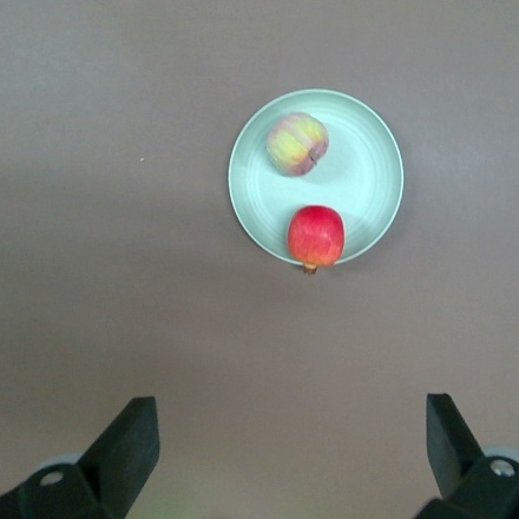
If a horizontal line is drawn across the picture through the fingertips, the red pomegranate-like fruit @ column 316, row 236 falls above it.
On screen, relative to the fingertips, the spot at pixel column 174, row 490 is lower.
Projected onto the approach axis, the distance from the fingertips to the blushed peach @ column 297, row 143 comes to 39cm.
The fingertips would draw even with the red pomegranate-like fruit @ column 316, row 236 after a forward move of 39cm.
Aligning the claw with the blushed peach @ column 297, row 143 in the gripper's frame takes 1cm to the left and 13cm up.
